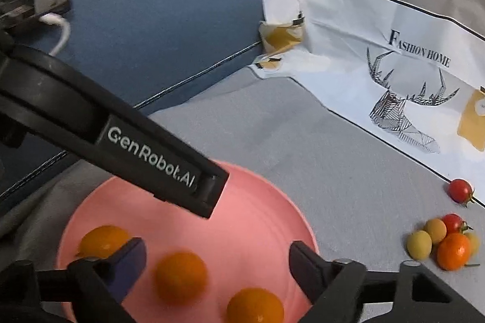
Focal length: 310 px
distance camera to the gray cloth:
34 cm
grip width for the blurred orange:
4 cm
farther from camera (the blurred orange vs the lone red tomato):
the lone red tomato
